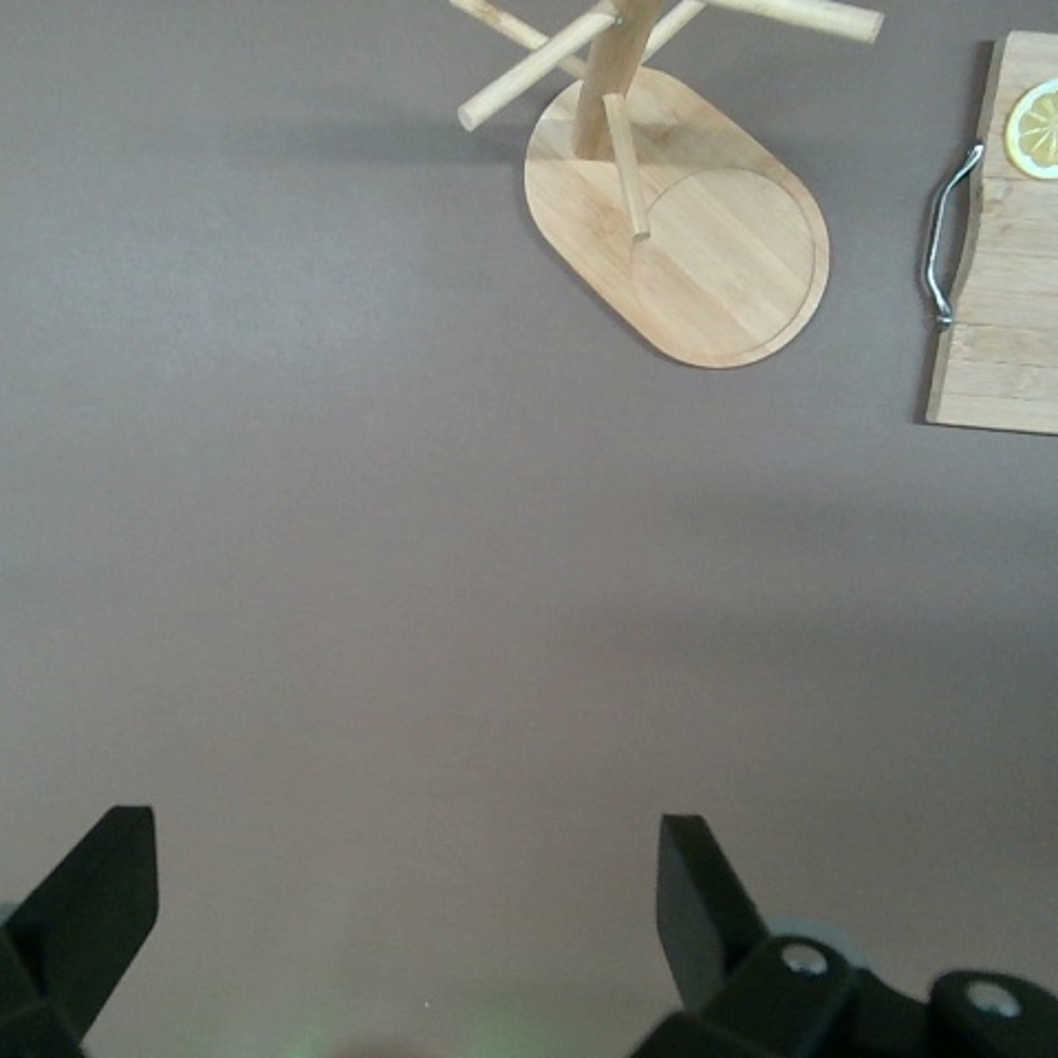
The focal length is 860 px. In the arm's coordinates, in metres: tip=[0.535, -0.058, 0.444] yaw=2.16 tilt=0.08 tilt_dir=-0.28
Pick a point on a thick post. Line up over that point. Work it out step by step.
Thick post: pixel (616, 56)
Spot straight below the gripper: (489, 536)
Offset right in the picture ≈ 0.067 m
Offset up in the picture ≈ 0.245 m
Picture right, in the arm's axes = (cos(yaw), sin(yaw)) = (cos(2.16), sin(2.16)) = (-0.556, 0.831)
Picture up, in the arm's axes = (-sin(yaw), cos(yaw)) = (-0.831, -0.556)
Move = offset right · picture right + offset up · picture up = 0.067 · (-0.556, 0.831) + 0.245 · (-0.831, -0.556) = (-0.241, -0.081) m
New position = tip + move = (0.535, -0.058) + (-0.241, -0.081) = (0.294, -0.139) m
Distance to move = √((-0.241)² + (-0.081)²) = 0.254 m
Lined up already (within 0.02 m)? 0.254 ≥ 0.02, so no
